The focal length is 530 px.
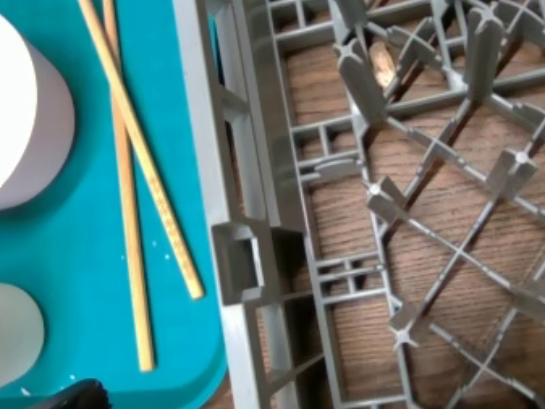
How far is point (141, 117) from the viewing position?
32.4cm

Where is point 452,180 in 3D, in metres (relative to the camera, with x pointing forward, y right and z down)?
(0.261, 0.093, -0.013)

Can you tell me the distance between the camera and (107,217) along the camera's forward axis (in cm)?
32.6

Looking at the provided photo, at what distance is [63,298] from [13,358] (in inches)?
1.59

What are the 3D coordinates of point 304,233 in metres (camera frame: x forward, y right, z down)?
(0.262, 0.017, 0.015)

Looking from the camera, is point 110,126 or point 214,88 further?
point 110,126

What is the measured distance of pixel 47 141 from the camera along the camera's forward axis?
12.27 inches

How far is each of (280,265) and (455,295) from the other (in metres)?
0.093

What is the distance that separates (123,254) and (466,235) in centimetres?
19.4

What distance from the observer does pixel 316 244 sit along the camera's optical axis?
0.273m

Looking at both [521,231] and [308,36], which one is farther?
[308,36]

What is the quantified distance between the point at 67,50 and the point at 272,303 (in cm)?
23.1

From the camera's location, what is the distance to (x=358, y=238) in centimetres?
27.3

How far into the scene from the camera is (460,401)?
0.247m

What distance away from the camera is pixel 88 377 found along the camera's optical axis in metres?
0.320

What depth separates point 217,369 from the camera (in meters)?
0.285

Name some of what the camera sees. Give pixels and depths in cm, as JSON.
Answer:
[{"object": "chopsticks", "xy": [136, 138], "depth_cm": 31.4}]

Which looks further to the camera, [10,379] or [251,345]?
[10,379]
